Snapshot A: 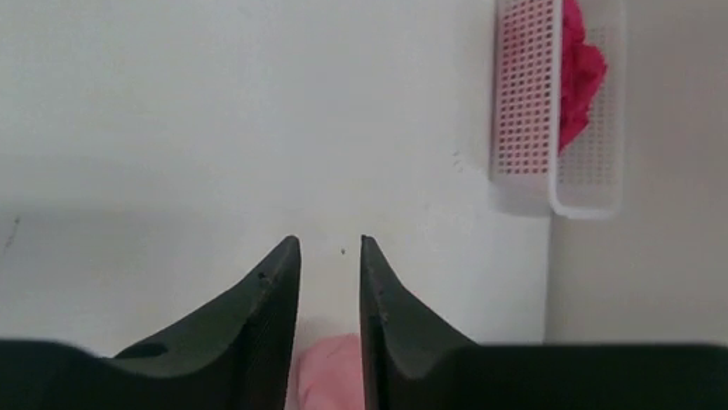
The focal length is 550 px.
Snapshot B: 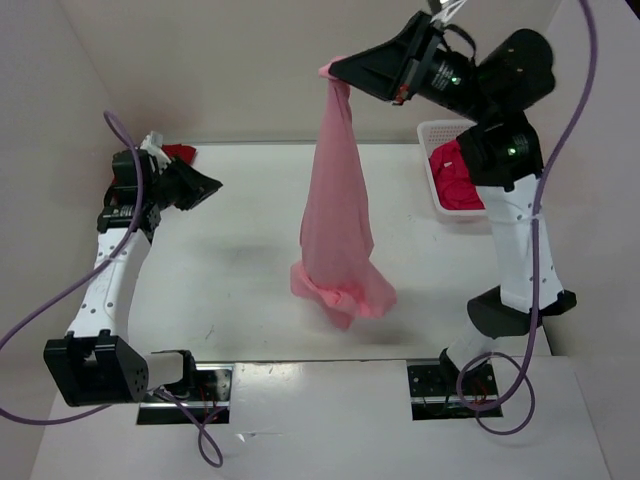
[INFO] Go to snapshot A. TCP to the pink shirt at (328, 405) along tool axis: 7 centimeters.
